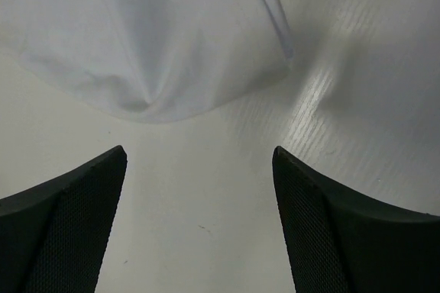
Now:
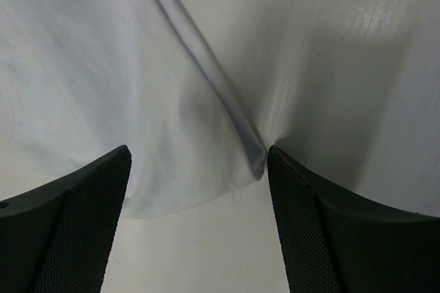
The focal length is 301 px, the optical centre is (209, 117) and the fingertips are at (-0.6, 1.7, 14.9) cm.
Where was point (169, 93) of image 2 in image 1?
out of view
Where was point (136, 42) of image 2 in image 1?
out of view
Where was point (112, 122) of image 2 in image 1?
[148, 24]
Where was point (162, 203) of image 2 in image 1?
[185, 106]
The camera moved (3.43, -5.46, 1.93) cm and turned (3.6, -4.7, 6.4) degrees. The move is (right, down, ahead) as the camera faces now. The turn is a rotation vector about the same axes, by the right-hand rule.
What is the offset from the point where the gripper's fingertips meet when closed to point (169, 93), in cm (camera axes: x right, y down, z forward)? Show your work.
In image 1: out of view, so can't triangulate
Depth by eye ≈ 17.7 cm
Right of the camera = (x − centre x) × depth ÷ focal length = (169 − 209) × 17.7 ÷ 301 = -2.4 cm
Down from the camera = (y − centre y) × depth ÷ focal length = (93 − 117) × 17.7 ÷ 301 = -1.4 cm
From the fingertips = (right, down, depth) − fingertips = (-2.4, -1.4, 17.7) − (-0.6, 1.7, 14.9) = (-1.8, -3.1, 2.8) cm
Is that point where the fingertips would close? no
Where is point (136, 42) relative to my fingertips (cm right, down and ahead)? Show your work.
In image 1: out of view, so can't triangulate
Depth by eye ≈ 17.7 cm
Right of the camera = (x − centre x) × depth ÷ focal length = (136 − 209) × 17.7 ÷ 301 = -4.3 cm
Down from the camera = (y − centre y) × depth ÷ focal length = (42 − 117) × 17.7 ÷ 301 = -4.4 cm
From the fingertips = (right, down, depth) − fingertips = (-4.3, -4.4, 17.7) − (-0.6, 1.7, 14.9) = (-3.7, -6.1, 2.8) cm
Is that point where the fingertips would close? no
